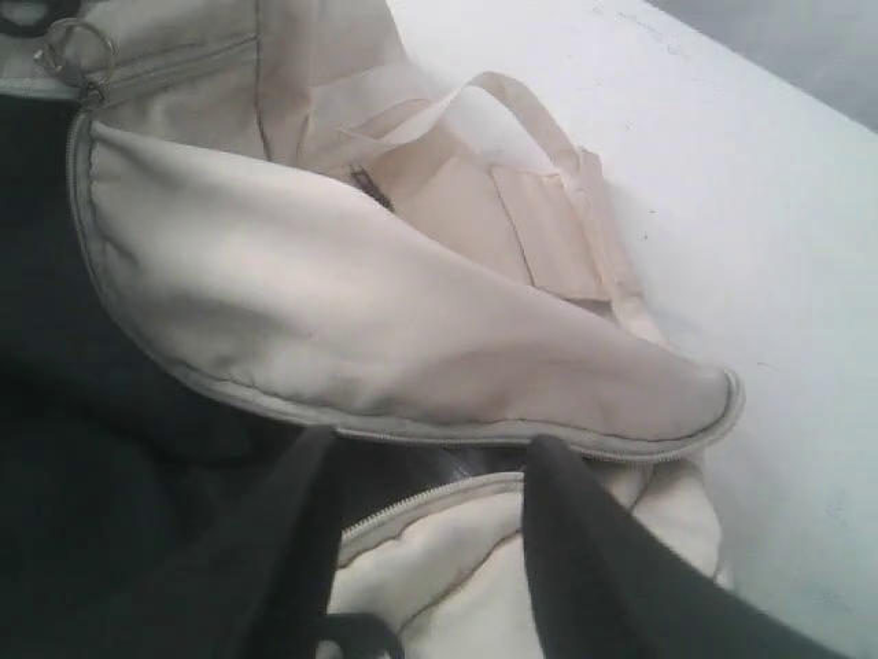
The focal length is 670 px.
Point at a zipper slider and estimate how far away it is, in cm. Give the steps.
Pixel: (59, 67)
Endpoints: (61, 80), (103, 32)
Size in the image = √((103 - 61)² + (80 - 32)²) = 64 px
Actual size ≈ 3.3 cm
Distance = focal length × actual size / size in the image = 670 × 3.3 / 64 = 34.5 cm
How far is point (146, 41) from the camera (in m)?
0.354
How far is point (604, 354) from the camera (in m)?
0.276
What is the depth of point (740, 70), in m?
0.555
